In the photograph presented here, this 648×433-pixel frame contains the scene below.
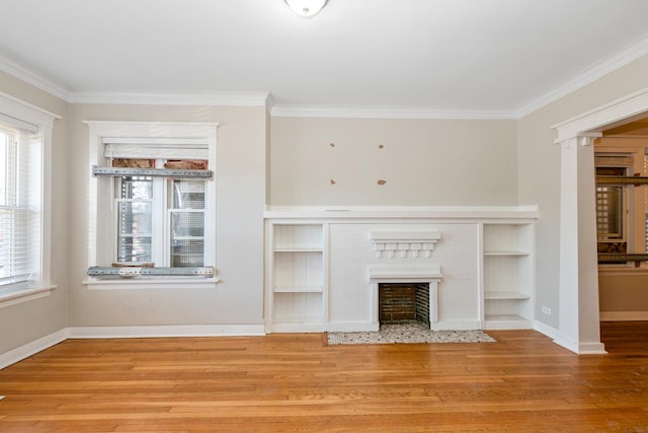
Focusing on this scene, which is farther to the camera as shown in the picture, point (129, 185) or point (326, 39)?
point (129, 185)

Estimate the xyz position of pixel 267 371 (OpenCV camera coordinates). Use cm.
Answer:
(-47, 129, 277)

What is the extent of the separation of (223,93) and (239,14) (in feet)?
4.72

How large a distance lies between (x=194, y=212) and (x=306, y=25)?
2333mm

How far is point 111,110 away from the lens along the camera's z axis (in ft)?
11.8

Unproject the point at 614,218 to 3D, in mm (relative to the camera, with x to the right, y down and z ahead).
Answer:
(3798, 27, 4352)

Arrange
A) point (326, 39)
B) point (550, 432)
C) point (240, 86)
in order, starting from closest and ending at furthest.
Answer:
point (550, 432), point (326, 39), point (240, 86)

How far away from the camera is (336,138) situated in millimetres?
3998

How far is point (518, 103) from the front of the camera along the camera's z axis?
386cm

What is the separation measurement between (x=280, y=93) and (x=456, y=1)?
1.97m

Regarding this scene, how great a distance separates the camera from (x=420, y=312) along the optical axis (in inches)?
158

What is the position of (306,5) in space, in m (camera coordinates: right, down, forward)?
(-0.11, -1.29, 2.03)

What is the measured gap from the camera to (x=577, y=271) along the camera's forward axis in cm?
314

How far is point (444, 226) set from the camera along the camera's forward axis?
3816 mm

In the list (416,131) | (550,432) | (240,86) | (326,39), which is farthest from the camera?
(416,131)

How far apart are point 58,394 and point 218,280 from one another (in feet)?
5.06

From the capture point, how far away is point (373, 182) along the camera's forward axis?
13.2 feet

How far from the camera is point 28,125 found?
10.1ft

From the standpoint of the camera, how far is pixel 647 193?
14.2 ft

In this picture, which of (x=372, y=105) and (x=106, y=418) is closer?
(x=106, y=418)

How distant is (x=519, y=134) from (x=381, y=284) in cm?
249

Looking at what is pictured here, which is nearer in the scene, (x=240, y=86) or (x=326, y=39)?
(x=326, y=39)

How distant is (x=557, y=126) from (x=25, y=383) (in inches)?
206
